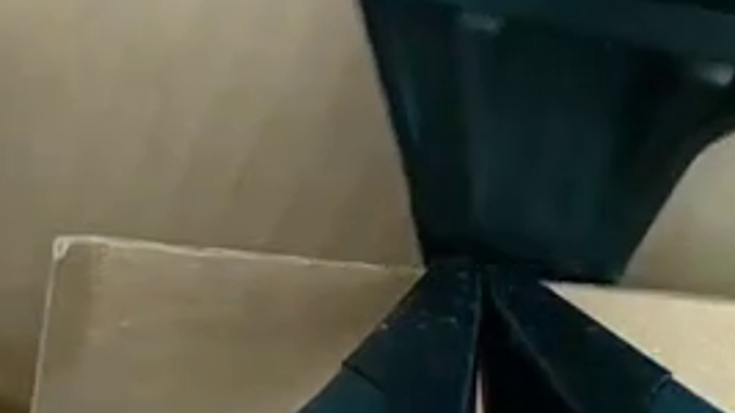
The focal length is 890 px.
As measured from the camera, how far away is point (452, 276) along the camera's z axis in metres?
0.100

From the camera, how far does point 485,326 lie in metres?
0.092

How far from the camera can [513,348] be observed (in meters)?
0.084

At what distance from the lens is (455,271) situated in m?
0.101

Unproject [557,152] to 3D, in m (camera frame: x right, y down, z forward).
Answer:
(0.024, -0.007, 0.112)

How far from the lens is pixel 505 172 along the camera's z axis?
11.5 cm

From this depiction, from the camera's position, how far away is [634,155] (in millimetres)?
110

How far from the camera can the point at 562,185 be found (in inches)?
4.51

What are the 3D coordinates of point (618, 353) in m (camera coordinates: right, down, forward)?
(0.022, 0.013, 0.078)

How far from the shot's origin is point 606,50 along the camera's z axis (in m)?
0.104

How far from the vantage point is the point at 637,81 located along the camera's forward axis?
10.5 cm

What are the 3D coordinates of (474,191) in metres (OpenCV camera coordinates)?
(0.014, -0.002, 0.117)

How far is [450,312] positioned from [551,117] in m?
0.034
